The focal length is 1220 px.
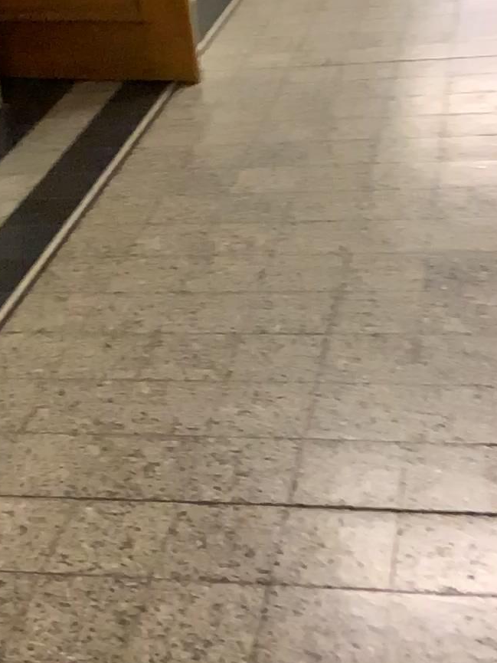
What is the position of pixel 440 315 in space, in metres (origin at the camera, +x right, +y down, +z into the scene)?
(0.44, -0.04, 2.80)

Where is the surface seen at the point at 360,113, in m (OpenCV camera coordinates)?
(0.37, -0.72, 4.00)

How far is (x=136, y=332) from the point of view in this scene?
288 cm

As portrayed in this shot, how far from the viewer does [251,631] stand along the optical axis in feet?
6.57

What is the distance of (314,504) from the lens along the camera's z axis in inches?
89.1

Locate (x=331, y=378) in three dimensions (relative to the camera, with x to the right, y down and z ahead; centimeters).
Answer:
(18, 10, 263)

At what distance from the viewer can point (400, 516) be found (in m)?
2.21

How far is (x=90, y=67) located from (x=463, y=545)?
3.05 m

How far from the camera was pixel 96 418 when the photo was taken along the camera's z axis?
2589 millimetres

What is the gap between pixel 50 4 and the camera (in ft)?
15.0

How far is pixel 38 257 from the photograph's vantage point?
329 centimetres

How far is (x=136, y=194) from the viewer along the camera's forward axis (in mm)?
3615

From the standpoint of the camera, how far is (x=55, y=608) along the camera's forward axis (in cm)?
210
